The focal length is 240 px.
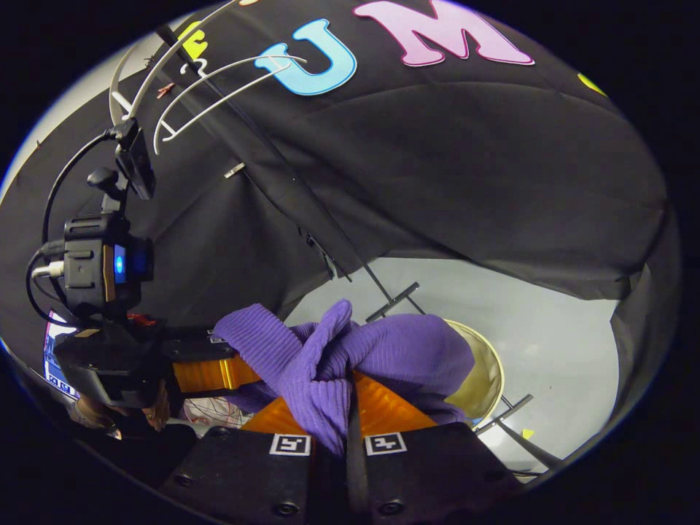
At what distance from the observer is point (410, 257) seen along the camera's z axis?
3.301ft

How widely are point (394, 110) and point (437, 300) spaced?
736 millimetres

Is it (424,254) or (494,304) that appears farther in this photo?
(424,254)

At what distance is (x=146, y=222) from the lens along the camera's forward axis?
2.473 feet

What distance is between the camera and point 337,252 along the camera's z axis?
1.205 meters

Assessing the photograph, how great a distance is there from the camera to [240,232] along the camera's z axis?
108.1cm

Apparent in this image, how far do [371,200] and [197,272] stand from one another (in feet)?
3.019

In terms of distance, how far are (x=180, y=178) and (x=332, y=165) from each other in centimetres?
68.9

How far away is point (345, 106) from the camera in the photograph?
532 mm

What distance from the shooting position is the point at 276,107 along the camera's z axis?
2.042 ft

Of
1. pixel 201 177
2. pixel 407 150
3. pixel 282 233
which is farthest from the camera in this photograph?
pixel 282 233

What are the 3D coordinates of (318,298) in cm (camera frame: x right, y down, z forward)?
(-17.8, 23.2, 129.3)

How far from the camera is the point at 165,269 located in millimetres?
873

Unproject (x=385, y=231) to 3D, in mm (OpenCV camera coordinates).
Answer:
(151, -149, 973)

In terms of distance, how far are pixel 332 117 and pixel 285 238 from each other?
0.723m

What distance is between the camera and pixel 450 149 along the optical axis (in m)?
0.514

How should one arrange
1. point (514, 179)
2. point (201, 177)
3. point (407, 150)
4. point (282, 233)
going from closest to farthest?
point (514, 179) < point (407, 150) < point (201, 177) < point (282, 233)

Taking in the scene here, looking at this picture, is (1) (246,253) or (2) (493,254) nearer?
(2) (493,254)

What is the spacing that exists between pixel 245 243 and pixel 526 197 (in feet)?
4.037

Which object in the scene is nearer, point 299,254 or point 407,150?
point 407,150

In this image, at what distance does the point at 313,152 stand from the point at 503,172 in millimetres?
645

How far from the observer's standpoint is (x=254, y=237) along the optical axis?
112.8 cm

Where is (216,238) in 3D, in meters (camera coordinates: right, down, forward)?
(-0.648, -0.137, 1.001)
